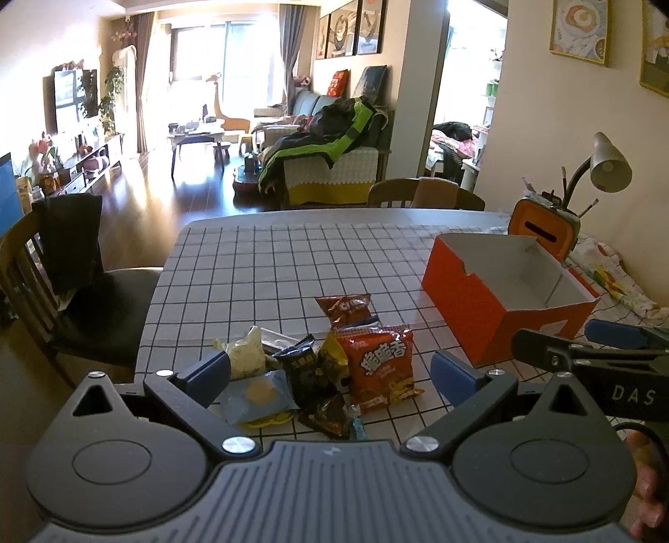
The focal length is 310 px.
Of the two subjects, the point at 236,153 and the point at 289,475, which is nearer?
the point at 289,475

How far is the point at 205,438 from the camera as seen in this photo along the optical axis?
0.060 metres

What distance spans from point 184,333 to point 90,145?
3826 millimetres

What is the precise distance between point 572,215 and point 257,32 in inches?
189.33

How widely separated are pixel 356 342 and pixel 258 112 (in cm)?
474.6

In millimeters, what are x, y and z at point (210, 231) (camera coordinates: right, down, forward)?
(-275, -107, 672)

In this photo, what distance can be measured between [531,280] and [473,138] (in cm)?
369.2

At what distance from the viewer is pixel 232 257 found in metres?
0.593

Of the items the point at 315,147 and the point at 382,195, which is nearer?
the point at 382,195

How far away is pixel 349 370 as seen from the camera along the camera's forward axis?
358 millimetres

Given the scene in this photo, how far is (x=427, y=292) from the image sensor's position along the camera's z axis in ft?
1.827

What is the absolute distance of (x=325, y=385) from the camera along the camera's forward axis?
350 millimetres

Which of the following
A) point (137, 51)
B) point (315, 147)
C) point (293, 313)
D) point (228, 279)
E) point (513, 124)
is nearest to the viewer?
point (293, 313)

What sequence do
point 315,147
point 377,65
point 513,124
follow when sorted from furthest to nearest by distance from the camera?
1. point 377,65
2. point 315,147
3. point 513,124

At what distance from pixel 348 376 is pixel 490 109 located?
3593mm

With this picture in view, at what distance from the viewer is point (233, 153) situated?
390.2cm

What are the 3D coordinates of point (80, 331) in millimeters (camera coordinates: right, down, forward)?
(-785, 168, 736)

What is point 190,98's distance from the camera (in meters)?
3.667

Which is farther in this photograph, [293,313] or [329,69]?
[329,69]

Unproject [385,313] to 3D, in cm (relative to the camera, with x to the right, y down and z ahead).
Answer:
(8.9, 5.8, 50.9)

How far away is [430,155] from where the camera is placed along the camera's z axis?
3512 mm

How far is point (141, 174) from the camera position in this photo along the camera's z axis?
3272 mm

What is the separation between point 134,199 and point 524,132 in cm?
331.4
